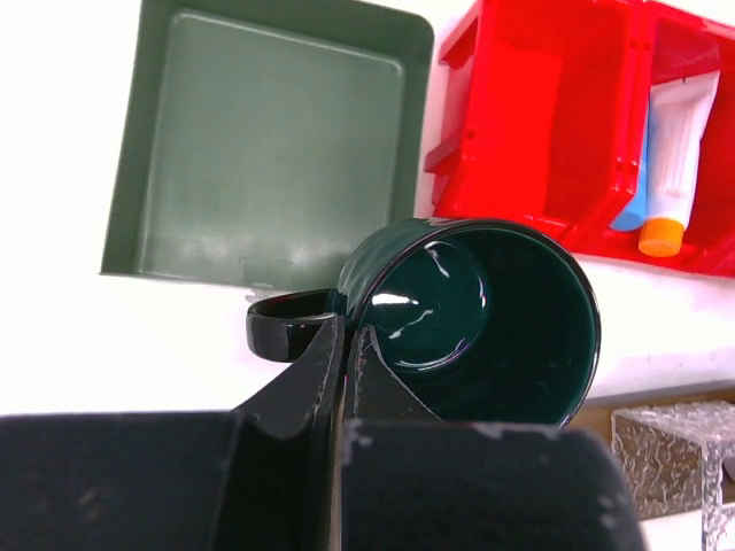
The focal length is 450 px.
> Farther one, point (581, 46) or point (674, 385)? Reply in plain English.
Point (674, 385) is further away.
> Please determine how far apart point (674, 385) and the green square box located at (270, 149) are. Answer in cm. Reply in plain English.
It's about 40.9 cm.
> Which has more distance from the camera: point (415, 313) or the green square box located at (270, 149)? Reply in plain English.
Looks like the green square box located at (270, 149).
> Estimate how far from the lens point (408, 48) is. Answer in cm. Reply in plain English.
Its depth is about 33.0 cm.
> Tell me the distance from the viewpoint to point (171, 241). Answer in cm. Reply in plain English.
It's 31.7 cm away.
